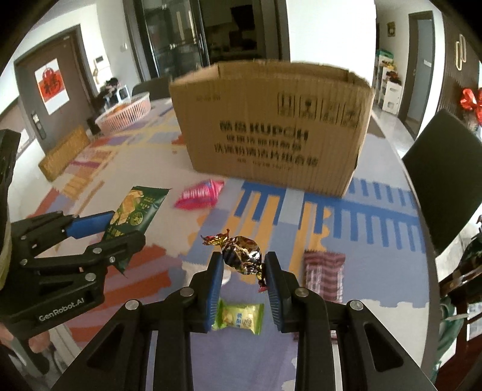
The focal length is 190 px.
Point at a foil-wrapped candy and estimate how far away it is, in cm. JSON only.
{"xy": [241, 254], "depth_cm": 11.5}
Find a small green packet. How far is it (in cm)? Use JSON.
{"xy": [138, 209], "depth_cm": 14.5}
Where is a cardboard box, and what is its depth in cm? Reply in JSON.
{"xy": [275, 122], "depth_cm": 17.8}
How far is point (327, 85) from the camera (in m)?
0.126
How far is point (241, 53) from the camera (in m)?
2.494
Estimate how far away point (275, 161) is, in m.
0.221
